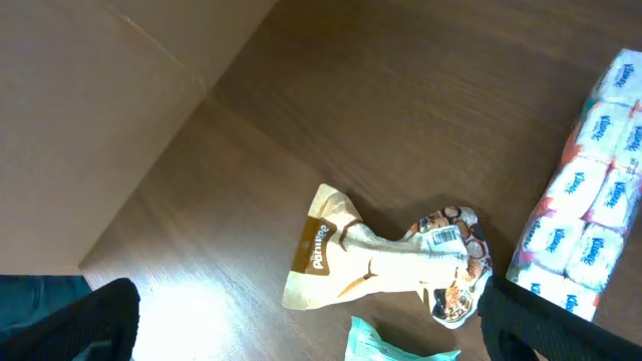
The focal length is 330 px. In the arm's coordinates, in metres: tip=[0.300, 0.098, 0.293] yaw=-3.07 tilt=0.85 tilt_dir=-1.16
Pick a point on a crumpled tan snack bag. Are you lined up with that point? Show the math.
Crumpled tan snack bag: pixel (376, 263)
Where the gripper would land if lowered vertically: (412, 294)
Offset right in the image ≈ -0.033 m
Offset up in the image ≈ 0.032 m
Image right, in the arm's axes = (cos(yaw), sin(yaw)) = (cos(-3.07), sin(-3.07)) = (-0.997, -0.072)
Image up, in the arm's axes = (-sin(yaw), cos(yaw)) = (0.072, -0.997)
Move = offset right × image right + offset up × image up = -0.033 × (-0.997, -0.072) + 0.032 × (0.072, -0.997) = (0.035, -0.030) m
New position = tip + move = (0.300, 0.098) + (0.035, -0.030) = (0.335, 0.068) m
Distance to move = √(0.035² + (-0.030)²) = 0.046 m
Lined up (within 0.02 m)? 0.046 ≥ 0.02, so no
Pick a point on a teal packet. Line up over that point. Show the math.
Teal packet: pixel (369, 346)
Where the gripper would land if lowered vertically: (412, 294)
Offset right in the image ≈ -0.044 m
Offset up in the image ≈ -0.051 m
Image right, in the arm's axes = (cos(yaw), sin(yaw)) = (cos(-3.07), sin(-3.07)) = (-0.997, -0.072)
Image up, in the arm's axes = (-sin(yaw), cos(yaw)) = (0.072, -0.997)
Move = offset right × image right + offset up × image up = -0.044 × (-0.997, -0.072) + (-0.051) × (0.072, -0.997) = (0.040, 0.054) m
New position = tip + move = (0.300, 0.098) + (0.040, 0.054) = (0.340, 0.152) m
Distance to move = √(0.040² + 0.054²) = 0.067 m
Lined up to begin with (within 0.02 m)? 0.067 ≥ 0.02, so no
